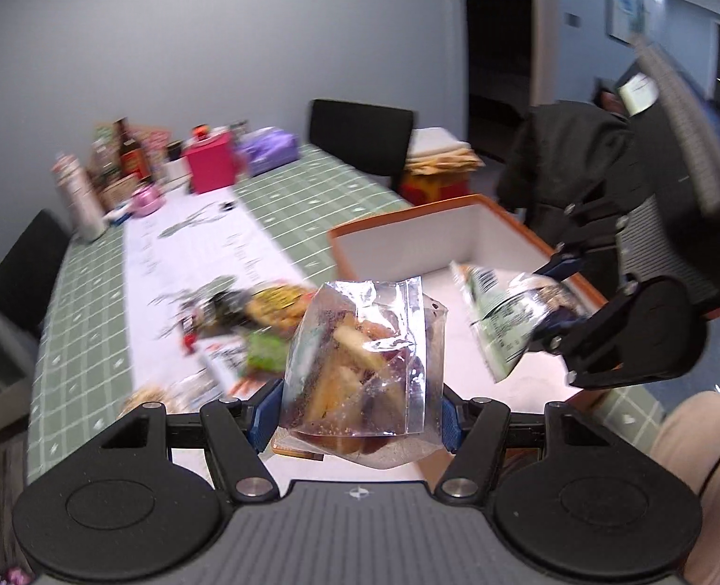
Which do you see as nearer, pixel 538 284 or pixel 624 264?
pixel 624 264

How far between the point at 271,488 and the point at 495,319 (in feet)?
0.61

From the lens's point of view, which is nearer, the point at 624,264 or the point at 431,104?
the point at 624,264

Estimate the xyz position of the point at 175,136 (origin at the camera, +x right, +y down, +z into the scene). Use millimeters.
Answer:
(-575, -492, 912)

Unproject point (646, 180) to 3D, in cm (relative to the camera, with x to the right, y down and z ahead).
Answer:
(15.0, -6.0, 13.1)

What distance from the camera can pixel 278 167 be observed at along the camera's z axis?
0.85 metres

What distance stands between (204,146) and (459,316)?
2.284 ft

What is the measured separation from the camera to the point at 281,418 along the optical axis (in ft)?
0.40

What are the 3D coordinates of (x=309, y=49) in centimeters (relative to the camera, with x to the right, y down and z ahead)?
(-16.8, -81.6, 95.9)

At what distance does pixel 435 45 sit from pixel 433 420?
151.0 centimetres

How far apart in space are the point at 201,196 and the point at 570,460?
2.919ft

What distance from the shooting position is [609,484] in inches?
1.92

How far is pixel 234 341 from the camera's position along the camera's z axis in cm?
42.2

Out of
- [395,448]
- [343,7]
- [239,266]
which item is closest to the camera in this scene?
[395,448]

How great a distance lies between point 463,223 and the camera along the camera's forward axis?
0.44 m

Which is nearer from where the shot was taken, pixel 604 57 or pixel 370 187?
pixel 370 187

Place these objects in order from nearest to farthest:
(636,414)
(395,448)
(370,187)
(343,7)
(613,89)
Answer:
(395,448) → (636,414) → (370,187) → (343,7) → (613,89)

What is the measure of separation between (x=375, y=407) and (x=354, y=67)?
50.32 inches

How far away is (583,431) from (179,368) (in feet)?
1.46

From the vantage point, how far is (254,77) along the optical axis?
36.77 inches

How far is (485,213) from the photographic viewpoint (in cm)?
42.9

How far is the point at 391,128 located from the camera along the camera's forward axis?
2.497 feet

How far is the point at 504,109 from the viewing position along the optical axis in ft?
9.37
